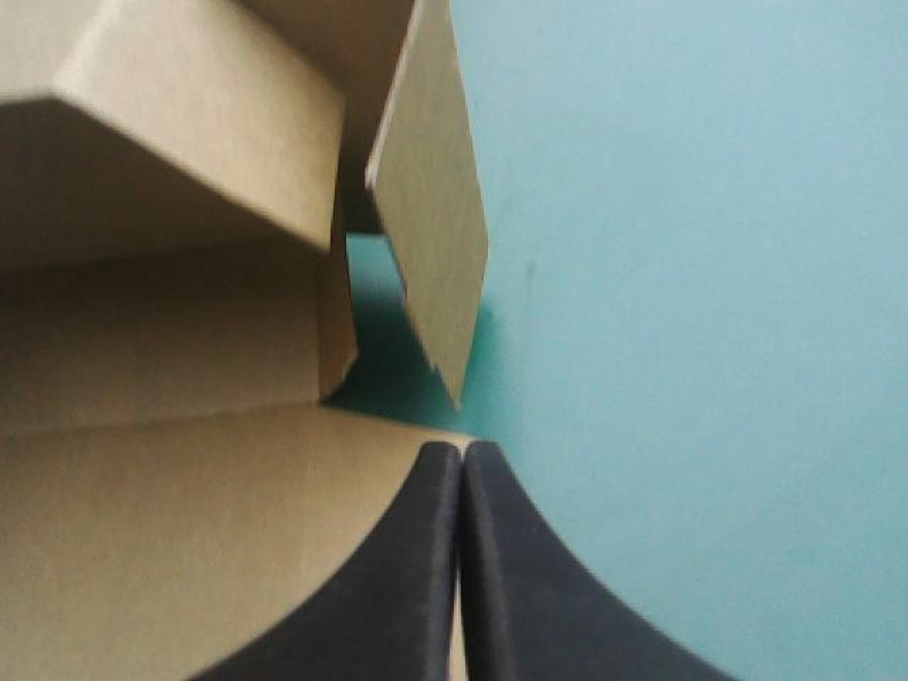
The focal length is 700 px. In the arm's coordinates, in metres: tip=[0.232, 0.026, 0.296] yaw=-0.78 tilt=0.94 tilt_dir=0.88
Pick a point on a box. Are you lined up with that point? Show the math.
Box: at (185, 490)
Where the gripper would land if lowered vertically: (509, 660)
Gap right in the image ≈ -0.169 m
Gap up in the image ≈ 0.079 m
Image right, in the arm's axes = (cos(yaw), sin(yaw)) = (cos(-0.78), sin(-0.78)) = (0.711, -0.703)
Image up, in the arm's axes = (-sin(yaw), cos(yaw)) = (0.703, 0.711)
Move = gap right × image right + gap up × image up = -0.169 × (0.711, -0.703) + 0.079 × (0.703, 0.711) = (-0.065, 0.175) m
Target = tip + move = (0.232, 0.026) + (-0.065, 0.175) = (0.167, 0.201) m
Distance to move = √((-0.065)² + 0.175²) = 0.187 m
Lined up (within 0.02 m)? 0.187 ≥ 0.02, so no
